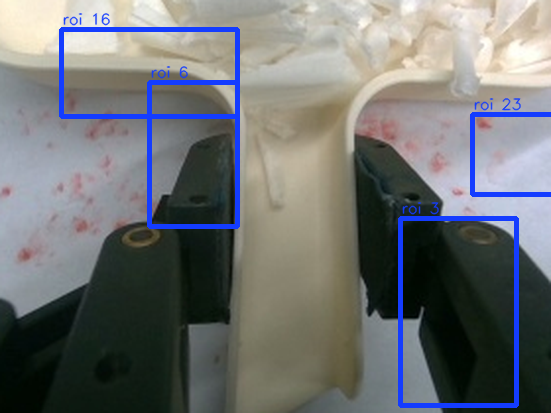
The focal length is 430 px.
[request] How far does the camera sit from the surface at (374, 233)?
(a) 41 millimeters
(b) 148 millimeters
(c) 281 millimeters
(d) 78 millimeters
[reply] d
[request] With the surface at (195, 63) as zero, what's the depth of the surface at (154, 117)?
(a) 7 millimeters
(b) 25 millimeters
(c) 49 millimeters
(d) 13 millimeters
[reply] b
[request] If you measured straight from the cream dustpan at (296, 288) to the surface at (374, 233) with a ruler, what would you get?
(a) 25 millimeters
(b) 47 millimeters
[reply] a
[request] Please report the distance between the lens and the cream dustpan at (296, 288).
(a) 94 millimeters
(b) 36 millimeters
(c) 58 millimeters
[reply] a
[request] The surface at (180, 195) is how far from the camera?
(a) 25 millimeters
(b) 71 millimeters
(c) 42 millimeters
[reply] b
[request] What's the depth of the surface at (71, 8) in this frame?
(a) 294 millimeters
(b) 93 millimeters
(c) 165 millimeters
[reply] b
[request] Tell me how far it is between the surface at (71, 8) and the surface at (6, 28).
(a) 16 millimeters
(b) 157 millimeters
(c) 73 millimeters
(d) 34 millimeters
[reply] a
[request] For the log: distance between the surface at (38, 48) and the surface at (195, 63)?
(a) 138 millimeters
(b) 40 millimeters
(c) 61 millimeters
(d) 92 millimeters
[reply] b
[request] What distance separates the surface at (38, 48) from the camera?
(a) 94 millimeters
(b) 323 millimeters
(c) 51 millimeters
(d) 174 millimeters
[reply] a
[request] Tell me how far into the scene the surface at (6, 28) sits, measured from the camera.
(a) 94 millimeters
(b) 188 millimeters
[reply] a
